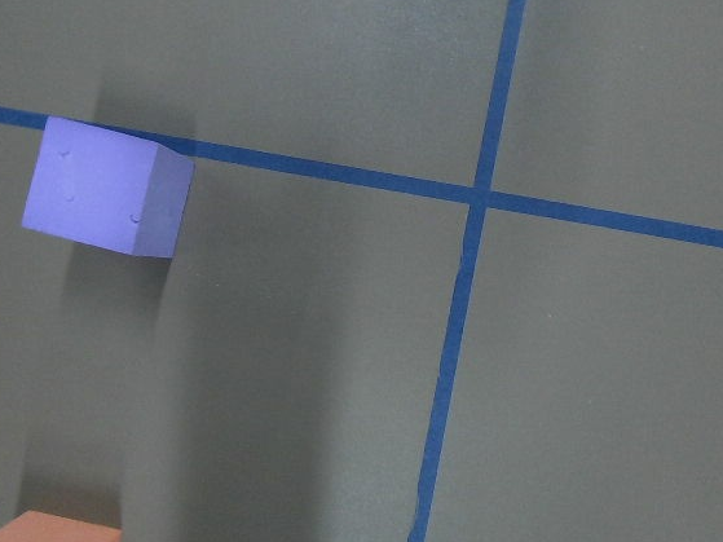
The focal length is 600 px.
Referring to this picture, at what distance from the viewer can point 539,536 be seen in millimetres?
355

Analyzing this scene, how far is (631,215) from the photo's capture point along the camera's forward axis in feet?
1.163

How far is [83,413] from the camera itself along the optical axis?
1.192 feet

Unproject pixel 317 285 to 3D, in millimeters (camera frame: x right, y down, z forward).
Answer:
(-27, 9, 360)

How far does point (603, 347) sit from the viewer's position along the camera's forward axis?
1.163 feet

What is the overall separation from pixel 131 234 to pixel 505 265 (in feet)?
0.691

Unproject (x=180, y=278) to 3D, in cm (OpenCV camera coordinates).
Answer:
(-11.0, 0.5, 36.2)

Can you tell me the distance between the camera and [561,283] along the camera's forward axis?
1.167 ft

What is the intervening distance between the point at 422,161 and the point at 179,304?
171 millimetres

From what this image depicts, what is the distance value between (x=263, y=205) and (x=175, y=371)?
11.5 centimetres

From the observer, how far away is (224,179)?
1.188ft

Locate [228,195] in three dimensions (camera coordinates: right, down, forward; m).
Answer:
(-0.081, -0.046, 0.362)

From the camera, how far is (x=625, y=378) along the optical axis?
0.354 metres

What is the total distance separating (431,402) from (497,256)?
9.6 cm

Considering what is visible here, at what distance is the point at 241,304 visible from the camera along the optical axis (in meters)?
0.361

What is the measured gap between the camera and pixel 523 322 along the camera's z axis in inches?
14.02

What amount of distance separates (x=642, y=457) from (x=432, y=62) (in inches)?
10.43

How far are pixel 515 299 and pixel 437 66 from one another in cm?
14.7
